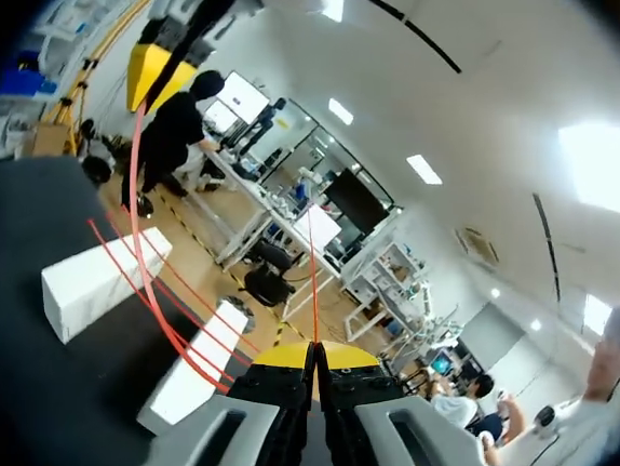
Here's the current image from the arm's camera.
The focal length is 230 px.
- What distance separates the point at [376, 220] from the camera (cm)? No need to be exact. Write numbers in words.
- Two hundred seventeen centimetres.
- What distance separates the point at [263, 338] from the camera (cm)? No need to be exact. Write numbers in words.
- One hundred seventy centimetres.
- What distance separates the point at [348, 270] from the camera (cm)? No need to be exact. Write numbers in words.
- Four hundred ninety-three centimetres.
- What distance separates the point at [431, 156] from the camera (cm)? No need to be exact. Write numbers in words.
- Two hundred seventy-nine centimetres.
- What distance separates the point at [196, 263] from the camera (cm)? No need to be exact. Write numbers in words.
- One hundred seventy-seven centimetres.
- What distance separates the point at [123, 243] from the camera (cm)? No need to be exact. Write numbers in words.
- Twenty-nine centimetres.
- Find the depth of the point at [292, 216]. [cm] No need to be exact. Write numbers in words.
- One hundred ninety-three centimetres.
- Distance, the point at [123, 243] to the point at [292, 216] (cm)? No need to be exact. Write numbers in words.
- One hundred sixty-five centimetres.
